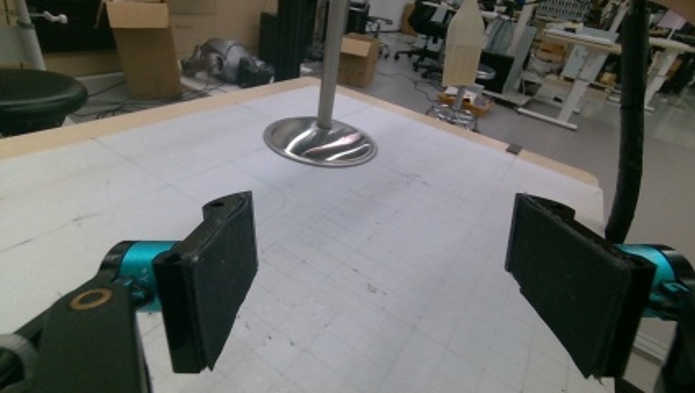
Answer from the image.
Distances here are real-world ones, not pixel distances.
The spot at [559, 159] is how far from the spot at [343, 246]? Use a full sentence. Between the spot at [343, 246] and the spot at [559, 159], the distance is 247.3 cm.
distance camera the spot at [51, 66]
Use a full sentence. The distance between the lens and the spot at [51, 66] is 200.8 cm.
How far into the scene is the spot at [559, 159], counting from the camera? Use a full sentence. The camera is separated from the spot at [559, 159] by 232.2 cm.
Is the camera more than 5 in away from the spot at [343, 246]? yep
